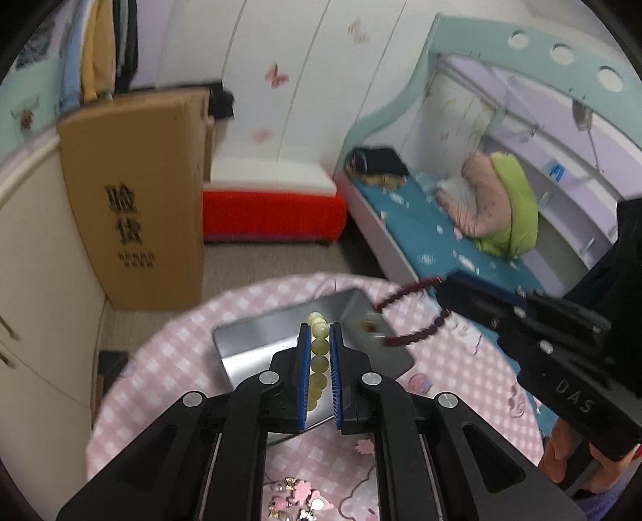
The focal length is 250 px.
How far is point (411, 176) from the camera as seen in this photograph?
1662mm

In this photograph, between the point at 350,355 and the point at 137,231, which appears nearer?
the point at 350,355

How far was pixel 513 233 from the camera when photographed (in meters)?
1.12

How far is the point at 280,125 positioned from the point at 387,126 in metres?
0.67

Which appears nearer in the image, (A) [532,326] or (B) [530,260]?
(A) [532,326]

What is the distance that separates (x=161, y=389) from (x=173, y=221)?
64.0cm

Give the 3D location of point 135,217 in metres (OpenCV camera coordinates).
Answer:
(-0.577, -0.160, 0.595)

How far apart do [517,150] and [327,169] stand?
148.2cm

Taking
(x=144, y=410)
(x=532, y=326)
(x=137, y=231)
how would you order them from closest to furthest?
(x=532, y=326), (x=144, y=410), (x=137, y=231)

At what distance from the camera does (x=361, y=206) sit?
49.64 inches

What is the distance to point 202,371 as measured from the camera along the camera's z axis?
0.20 metres

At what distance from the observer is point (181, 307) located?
946mm

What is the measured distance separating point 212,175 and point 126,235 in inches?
21.79

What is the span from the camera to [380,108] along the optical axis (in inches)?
49.28

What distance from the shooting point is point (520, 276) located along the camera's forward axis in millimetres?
1203

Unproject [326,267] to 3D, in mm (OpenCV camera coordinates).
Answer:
(24, -5, 1391)

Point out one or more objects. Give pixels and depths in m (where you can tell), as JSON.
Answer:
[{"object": "tall cardboard box", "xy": [137, 192], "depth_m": 0.545}, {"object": "pale yellow bead bracelet", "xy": [318, 357]}, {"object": "red bench", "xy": [273, 213], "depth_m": 1.198}, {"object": "bed", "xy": [441, 241], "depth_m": 1.134}, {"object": "open grey metal tin", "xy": [261, 341], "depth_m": 0.175}, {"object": "red bracelet", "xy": [413, 335]}]

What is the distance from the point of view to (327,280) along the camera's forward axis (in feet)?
1.08
